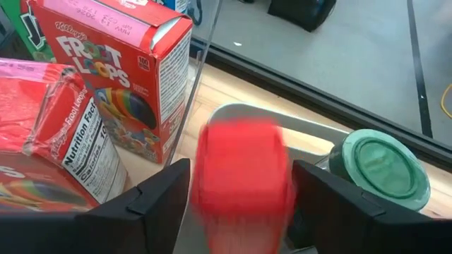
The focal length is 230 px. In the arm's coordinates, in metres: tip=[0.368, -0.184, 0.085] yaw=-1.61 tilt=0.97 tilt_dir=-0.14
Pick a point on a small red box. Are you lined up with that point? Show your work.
Small red box: pixel (244, 169)
Going straight down, the gripper lands at: (246, 167)
Error right in the image: about -0.003 m
Error up in the image: about -0.003 m
Image right, in the arm's axes = (cos(yaw), sin(yaw)) = (cos(-1.61), sin(-1.61)) = (-0.039, -0.999)
Image up, in the arm's axes = (-sin(yaw), cos(yaw)) = (0.999, -0.039)
Move = error right * image right + error up * image up = -0.003 * (-0.039, -0.999) + (-0.003) * (0.999, -0.039) = (-0.003, 0.003) m
New position = tip + move = (0.368, -0.184) + (-0.003, 0.003) = (0.365, -0.181) m
Length of the move = sqrt((-0.003)^2 + 0.003^2) = 0.004 m
Lined up (within 0.02 m)? 0.004 < 0.02, so yes
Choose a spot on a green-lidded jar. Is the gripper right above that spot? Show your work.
Green-lidded jar: pixel (381, 166)
Going straight down, the gripper lands at: (246, 167)
Error right in the image: about 0.070 m
Error up in the image: about 0.004 m
Image right, in the arm's axes = (cos(yaw), sin(yaw)) = (cos(-1.61), sin(-1.61)) = (-0.039, -0.999)
Image up, in the arm's axes = (-sin(yaw), cos(yaw)) = (0.999, -0.039)
Move = error right * image right + error up * image up = 0.070 * (-0.039, -0.999) + 0.004 * (0.999, -0.039) = (0.001, -0.070) m
New position = tip + move = (0.368, -0.184) + (0.001, -0.070) = (0.369, -0.254) m
Length of the move = sqrt(0.001^2 + (-0.070)^2) = 0.070 m
Lined up (within 0.02 m)? 0.070 >= 0.02, so no
